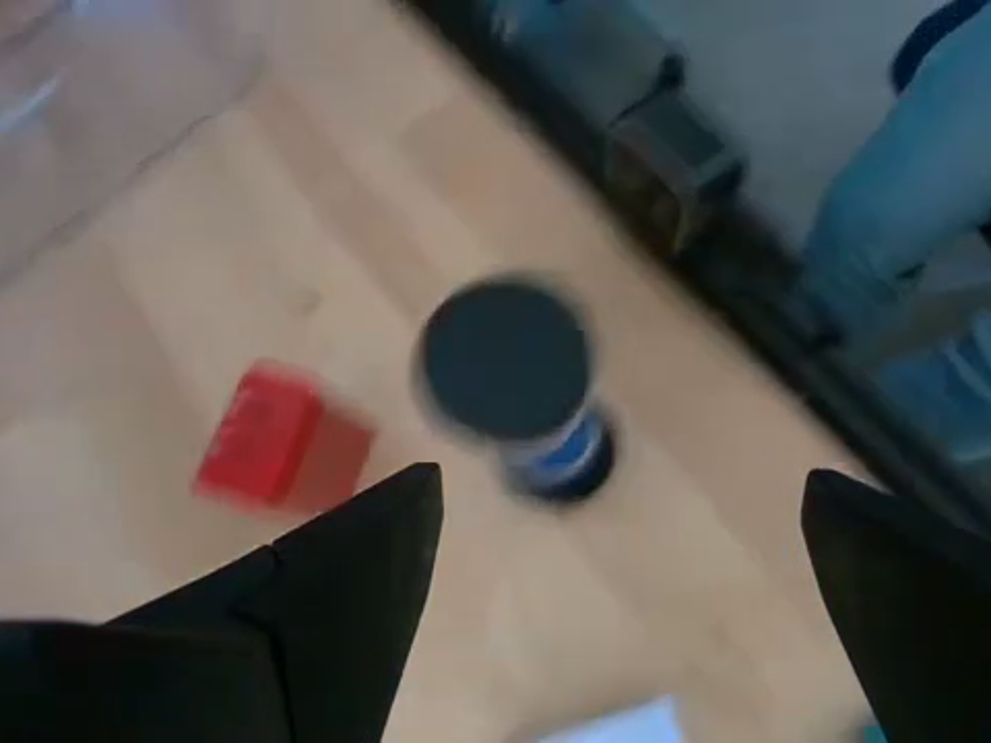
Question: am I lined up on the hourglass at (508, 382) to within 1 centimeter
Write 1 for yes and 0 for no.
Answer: 0

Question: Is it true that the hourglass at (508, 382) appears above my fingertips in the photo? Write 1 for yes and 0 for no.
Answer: 1

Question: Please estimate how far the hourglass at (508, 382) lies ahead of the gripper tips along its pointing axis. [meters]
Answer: 0.057

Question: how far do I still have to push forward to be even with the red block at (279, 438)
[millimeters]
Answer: 102

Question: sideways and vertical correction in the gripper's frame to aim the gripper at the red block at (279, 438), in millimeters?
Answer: left 102, down 38

